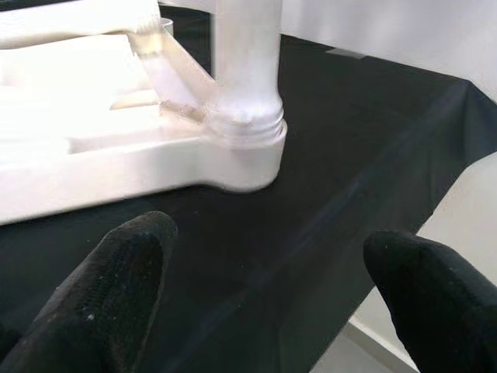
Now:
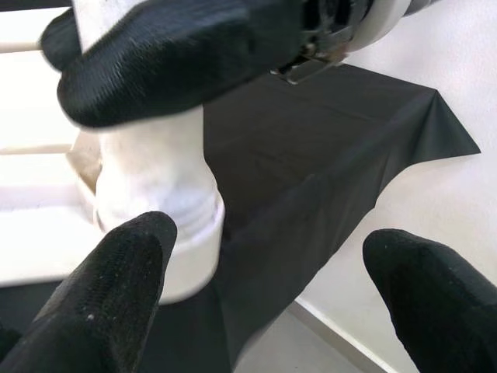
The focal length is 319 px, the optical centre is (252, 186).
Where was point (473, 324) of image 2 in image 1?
on the gripper
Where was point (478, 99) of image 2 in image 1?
out of view
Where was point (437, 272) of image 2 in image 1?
on the gripper
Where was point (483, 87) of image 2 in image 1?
out of view
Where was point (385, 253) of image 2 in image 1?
on the gripper
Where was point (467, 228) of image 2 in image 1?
out of view
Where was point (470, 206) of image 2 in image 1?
out of view
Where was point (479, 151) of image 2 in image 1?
out of view
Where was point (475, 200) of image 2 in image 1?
out of view
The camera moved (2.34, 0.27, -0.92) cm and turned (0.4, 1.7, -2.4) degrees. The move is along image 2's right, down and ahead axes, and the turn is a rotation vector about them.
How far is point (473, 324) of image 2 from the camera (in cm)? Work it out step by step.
Match in image 1: it moves with the camera, so can't triangulate
Depth by eye ≈ 6.1 cm
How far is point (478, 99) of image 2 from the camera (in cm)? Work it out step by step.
Match in image 1: out of view, so can't triangulate
Depth by eye ≈ 44.6 cm
